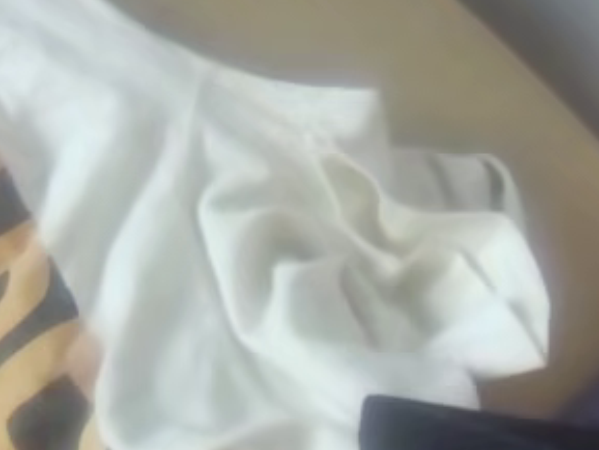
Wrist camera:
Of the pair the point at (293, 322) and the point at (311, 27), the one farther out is the point at (311, 27).
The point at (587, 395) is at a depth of 34.7 centimeters.
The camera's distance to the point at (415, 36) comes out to 39.4 centimeters.
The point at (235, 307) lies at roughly 21.5 centimeters from the camera.
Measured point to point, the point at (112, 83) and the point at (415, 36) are 18.0 centimeters apart.
